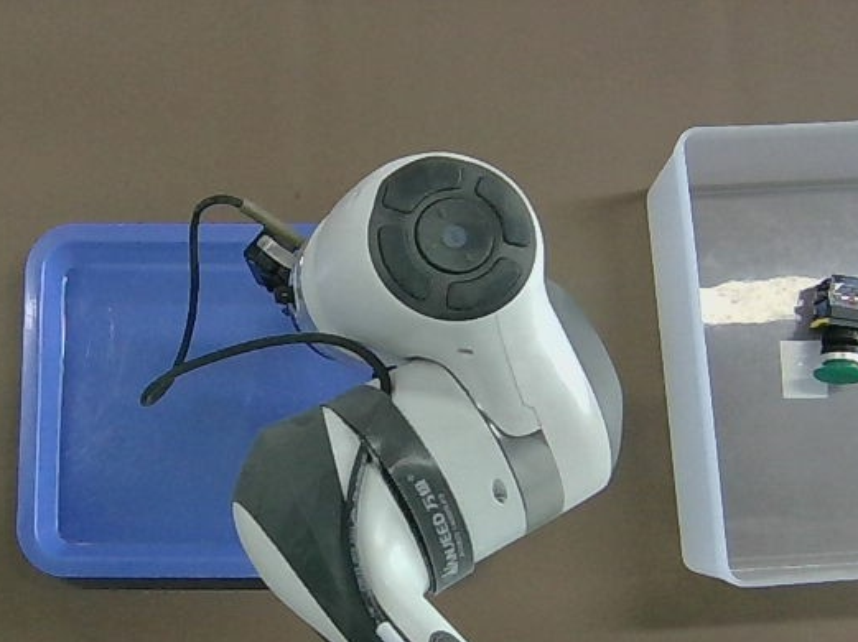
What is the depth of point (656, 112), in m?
0.923
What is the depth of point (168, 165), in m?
0.906
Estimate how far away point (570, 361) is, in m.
0.496
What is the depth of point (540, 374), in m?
0.481
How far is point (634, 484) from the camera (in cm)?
87.9
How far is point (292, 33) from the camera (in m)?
0.926
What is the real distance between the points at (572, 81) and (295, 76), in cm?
22.7
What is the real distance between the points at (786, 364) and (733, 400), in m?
0.051
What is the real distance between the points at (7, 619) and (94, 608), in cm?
6.6
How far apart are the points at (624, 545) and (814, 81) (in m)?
0.416
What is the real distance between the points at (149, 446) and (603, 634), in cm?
37.7
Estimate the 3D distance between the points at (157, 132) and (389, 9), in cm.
21.7
